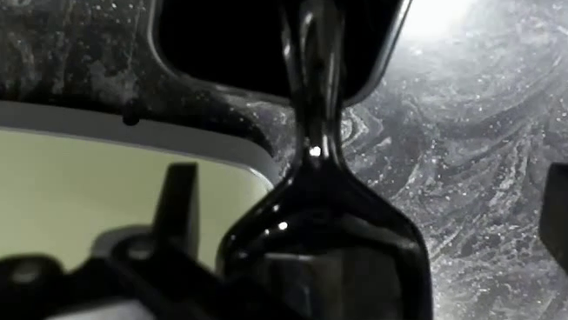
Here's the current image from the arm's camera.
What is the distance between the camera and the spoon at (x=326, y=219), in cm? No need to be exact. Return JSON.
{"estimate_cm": 17}
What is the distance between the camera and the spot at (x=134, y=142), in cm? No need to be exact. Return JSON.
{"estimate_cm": 30}
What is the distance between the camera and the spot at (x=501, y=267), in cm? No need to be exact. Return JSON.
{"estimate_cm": 39}
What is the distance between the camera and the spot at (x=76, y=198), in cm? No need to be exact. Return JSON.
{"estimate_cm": 28}
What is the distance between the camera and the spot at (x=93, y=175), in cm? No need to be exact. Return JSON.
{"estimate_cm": 28}
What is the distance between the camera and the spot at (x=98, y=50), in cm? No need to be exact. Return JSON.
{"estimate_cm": 29}
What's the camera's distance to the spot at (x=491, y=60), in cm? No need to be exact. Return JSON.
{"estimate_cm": 30}
